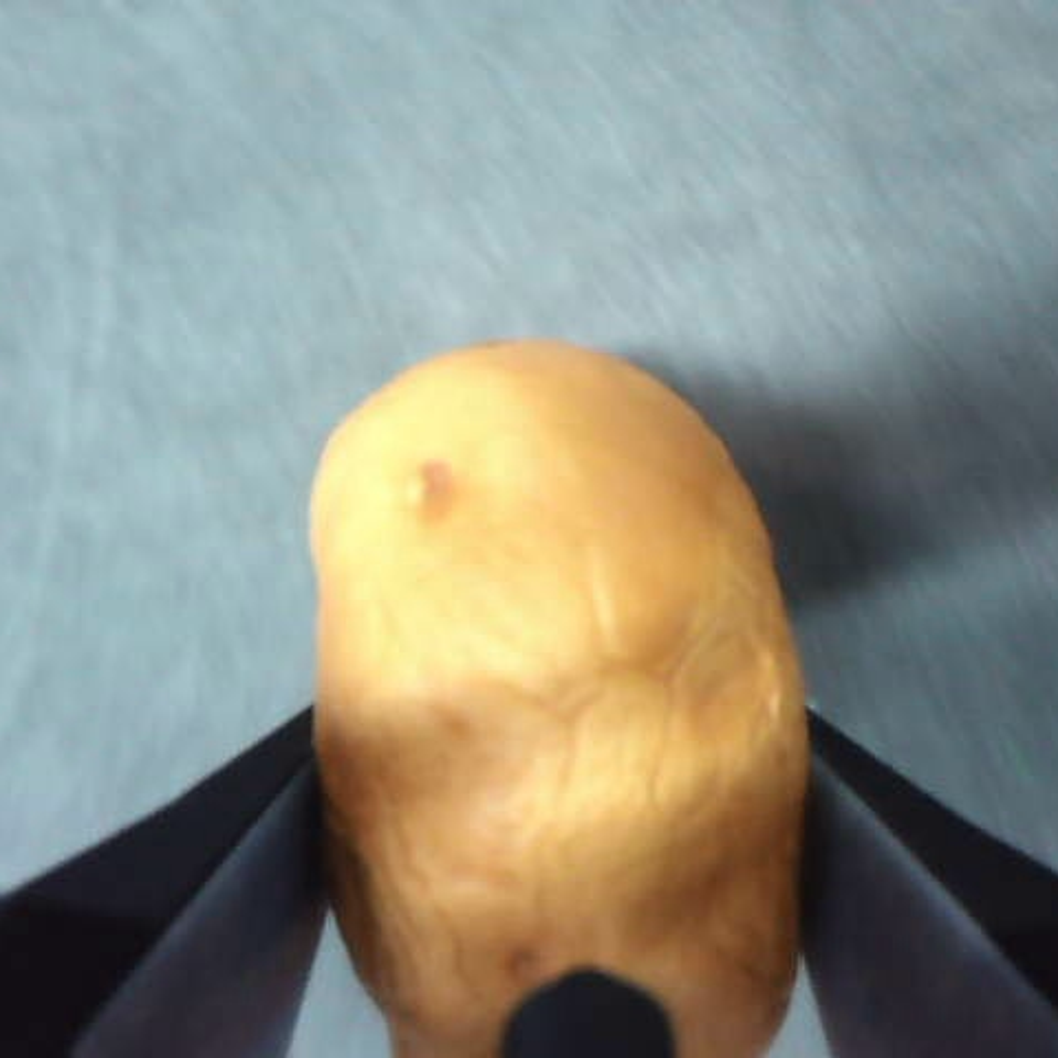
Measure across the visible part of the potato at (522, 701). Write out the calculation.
Actual size ~ 4.9 cm
Edge pixels: (315, 706), (802, 695)
Size in the image = sqrt((802 - 315)**2 + (706 - 695)**2) = 487 px
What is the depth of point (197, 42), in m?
0.139
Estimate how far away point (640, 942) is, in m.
0.086
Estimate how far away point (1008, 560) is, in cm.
15.1
